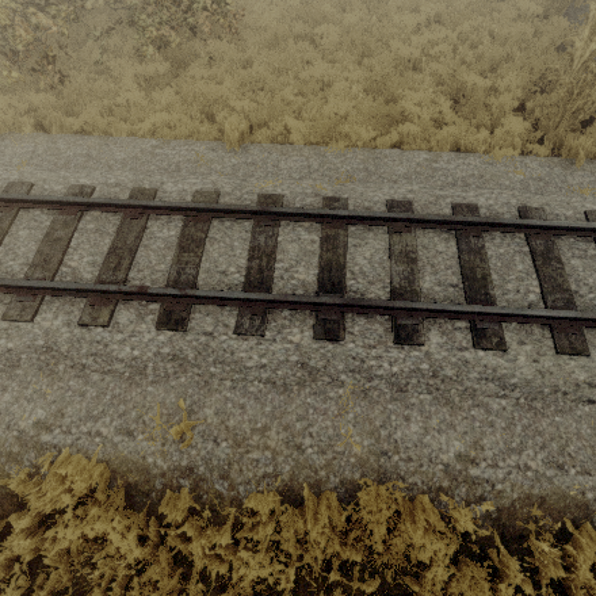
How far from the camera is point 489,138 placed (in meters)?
8.04

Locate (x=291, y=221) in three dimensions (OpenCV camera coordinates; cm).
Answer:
(-9, -120, 662)

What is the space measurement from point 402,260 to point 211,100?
5.39 metres

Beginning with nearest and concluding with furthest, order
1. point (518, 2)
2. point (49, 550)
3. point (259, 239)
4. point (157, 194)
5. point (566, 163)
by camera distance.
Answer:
point (49, 550) → point (259, 239) → point (157, 194) → point (566, 163) → point (518, 2)

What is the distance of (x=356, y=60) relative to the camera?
9.56 metres

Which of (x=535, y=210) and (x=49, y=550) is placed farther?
(x=535, y=210)

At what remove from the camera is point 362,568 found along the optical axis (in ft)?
16.5

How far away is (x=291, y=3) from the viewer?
34.6 feet

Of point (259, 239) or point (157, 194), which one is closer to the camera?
point (259, 239)

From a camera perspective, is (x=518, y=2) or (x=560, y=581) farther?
(x=518, y=2)

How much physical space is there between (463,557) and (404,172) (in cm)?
561

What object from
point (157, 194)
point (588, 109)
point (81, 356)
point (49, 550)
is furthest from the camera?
point (588, 109)

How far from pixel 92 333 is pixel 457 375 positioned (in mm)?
4717

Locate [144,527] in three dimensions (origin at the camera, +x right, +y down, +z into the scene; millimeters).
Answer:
(-1736, 2579, 5141)

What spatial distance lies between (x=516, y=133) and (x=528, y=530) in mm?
6575

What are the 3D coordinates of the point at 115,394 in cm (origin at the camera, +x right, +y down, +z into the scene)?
(-226, 118, 553)

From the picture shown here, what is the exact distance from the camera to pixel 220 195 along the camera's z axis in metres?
7.01

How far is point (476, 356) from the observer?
551 cm

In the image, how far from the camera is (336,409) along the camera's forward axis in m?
5.37

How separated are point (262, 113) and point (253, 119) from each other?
0.22m

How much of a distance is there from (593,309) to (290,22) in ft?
31.1

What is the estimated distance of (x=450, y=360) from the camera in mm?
5494

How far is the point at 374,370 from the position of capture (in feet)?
18.0
